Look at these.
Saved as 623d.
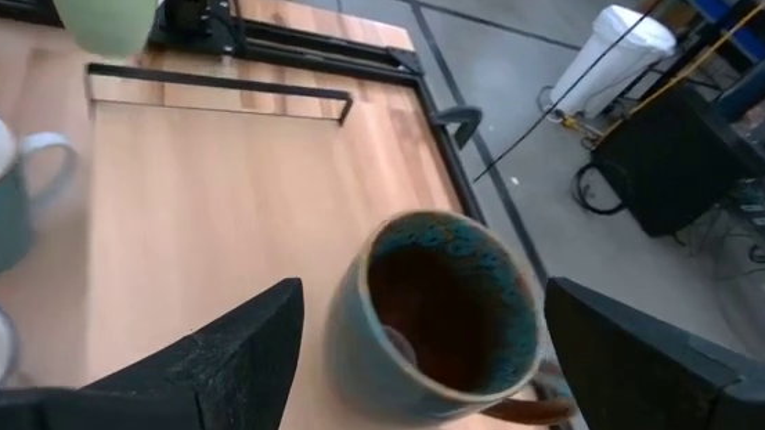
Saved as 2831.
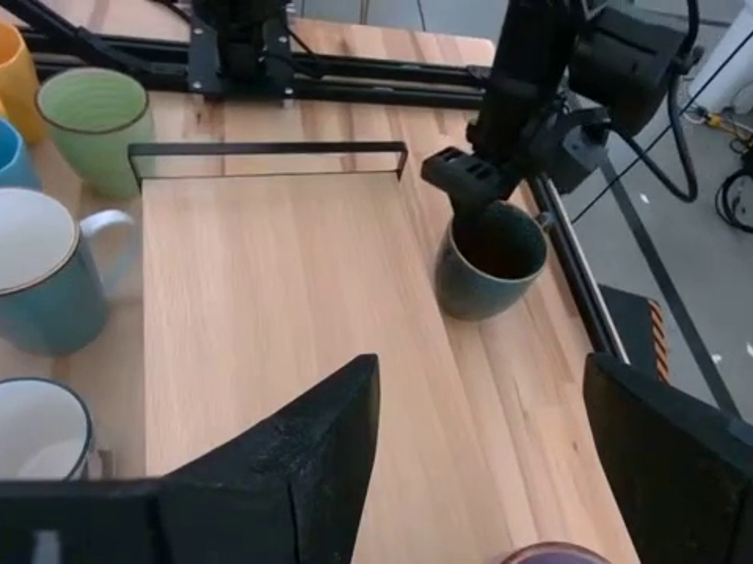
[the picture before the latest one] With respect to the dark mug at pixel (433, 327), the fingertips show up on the left side of the frame.
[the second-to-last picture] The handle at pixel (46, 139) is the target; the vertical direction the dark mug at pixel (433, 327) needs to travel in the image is up.
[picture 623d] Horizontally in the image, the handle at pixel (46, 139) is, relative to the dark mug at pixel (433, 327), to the left.
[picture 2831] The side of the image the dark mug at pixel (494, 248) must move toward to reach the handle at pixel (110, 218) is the left.
